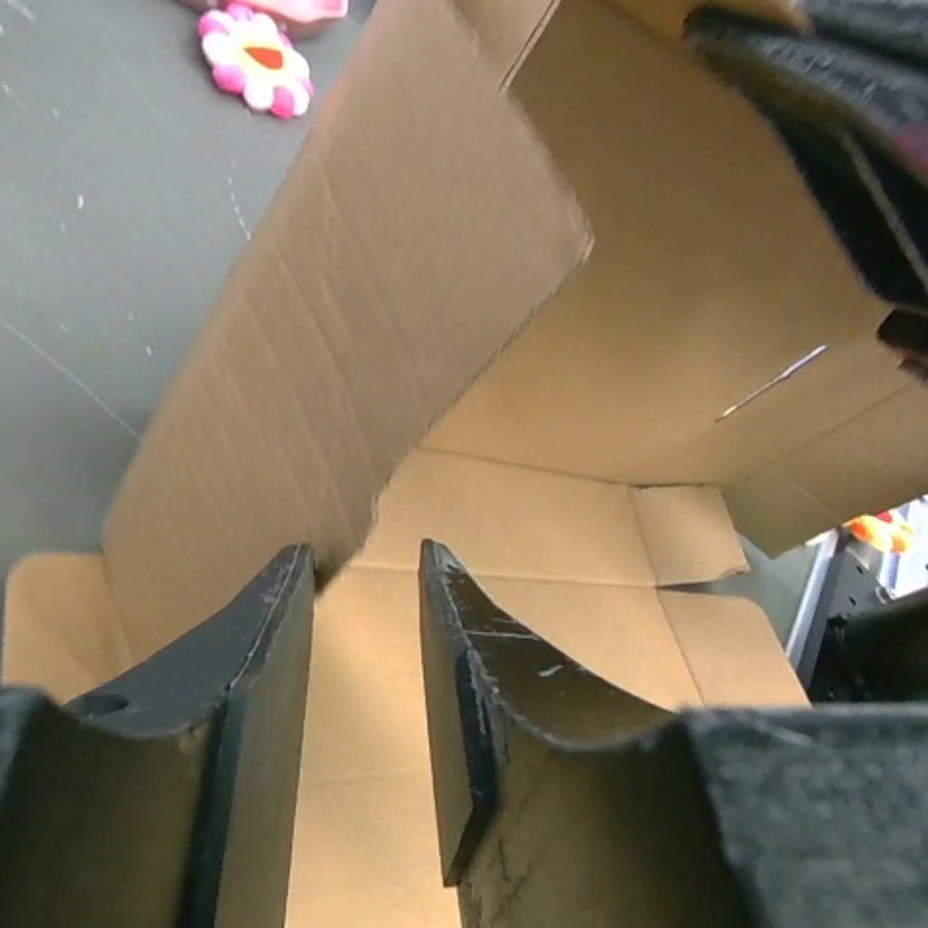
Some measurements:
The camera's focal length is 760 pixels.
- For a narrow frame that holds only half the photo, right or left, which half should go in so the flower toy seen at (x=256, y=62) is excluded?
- Right
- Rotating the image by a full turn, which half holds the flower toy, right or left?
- Left
